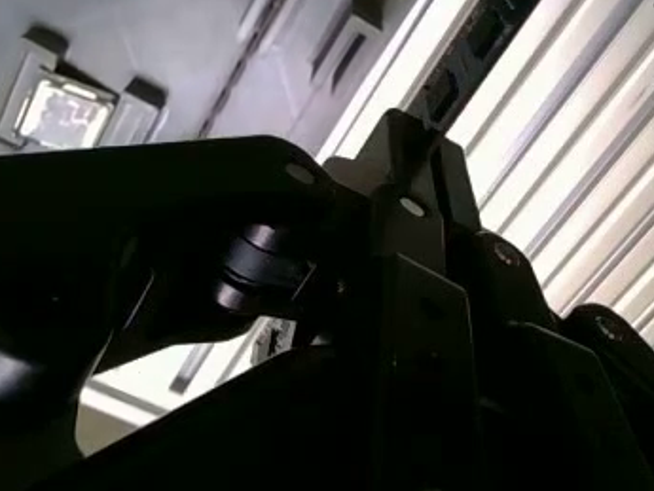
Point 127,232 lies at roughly 8.6 cm from the camera.
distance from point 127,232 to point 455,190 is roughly 6.8 cm
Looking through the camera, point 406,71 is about 33.1 cm away.
